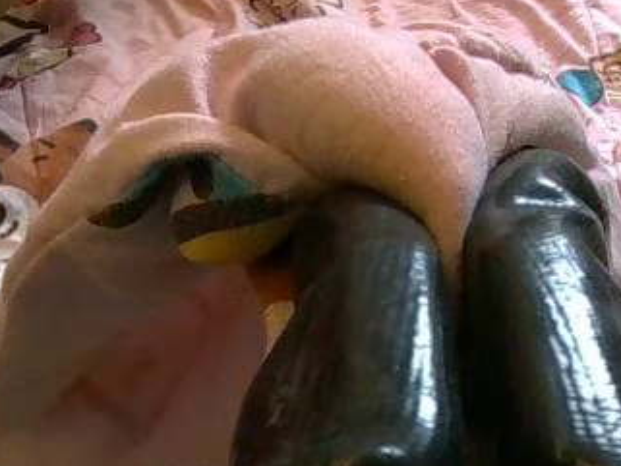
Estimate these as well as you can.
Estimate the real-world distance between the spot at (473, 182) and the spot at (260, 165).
around 0.023 meters
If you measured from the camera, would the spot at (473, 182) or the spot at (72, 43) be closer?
the spot at (473, 182)
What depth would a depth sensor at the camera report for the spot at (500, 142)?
around 0.090 meters
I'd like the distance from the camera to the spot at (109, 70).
around 0.670 meters
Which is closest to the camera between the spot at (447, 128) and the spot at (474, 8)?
the spot at (447, 128)
